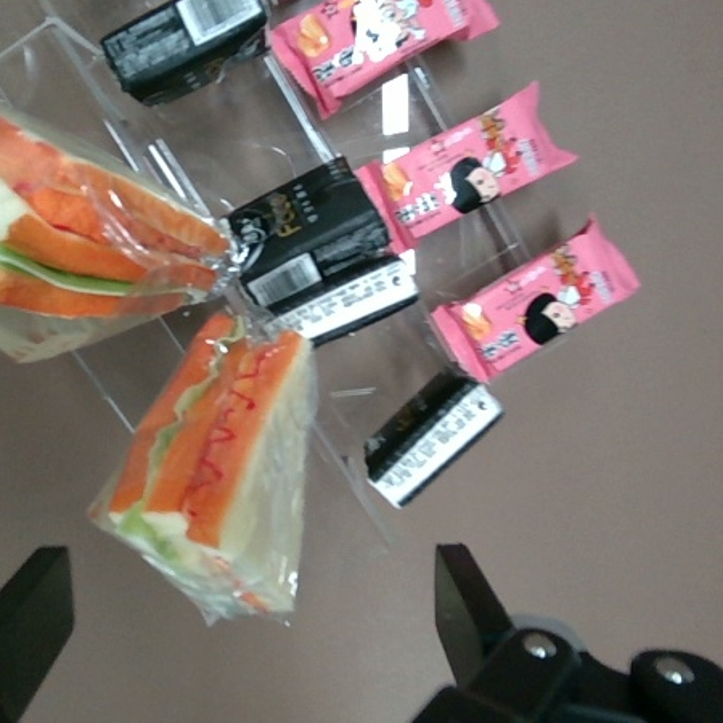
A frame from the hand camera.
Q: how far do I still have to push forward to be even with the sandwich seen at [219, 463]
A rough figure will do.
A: About 5cm.
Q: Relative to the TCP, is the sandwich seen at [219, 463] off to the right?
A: No.
